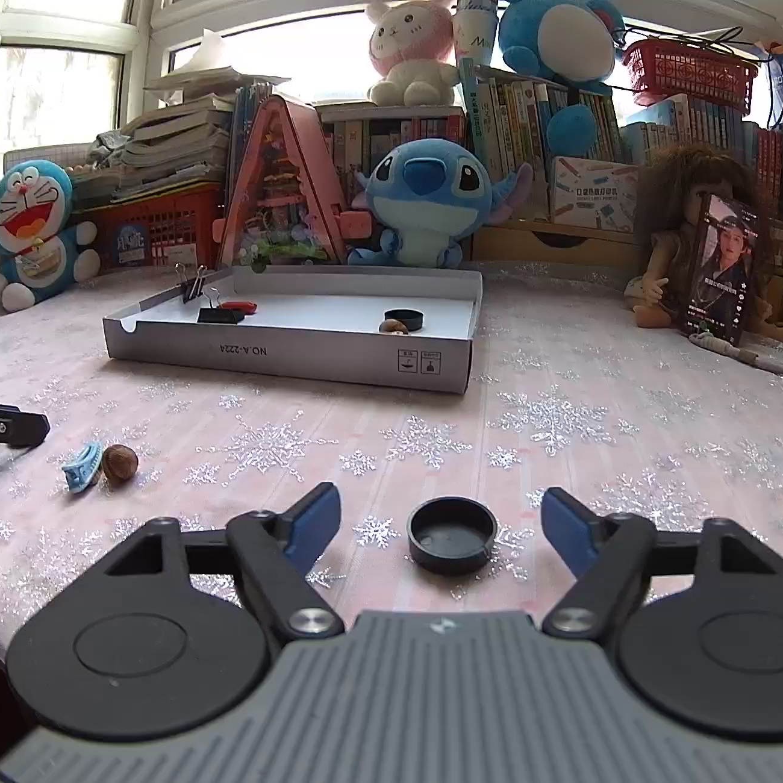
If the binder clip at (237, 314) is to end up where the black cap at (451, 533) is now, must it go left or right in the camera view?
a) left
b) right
b
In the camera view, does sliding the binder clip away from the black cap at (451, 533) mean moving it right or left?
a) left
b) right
a
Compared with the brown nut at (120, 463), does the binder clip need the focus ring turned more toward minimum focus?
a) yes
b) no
b
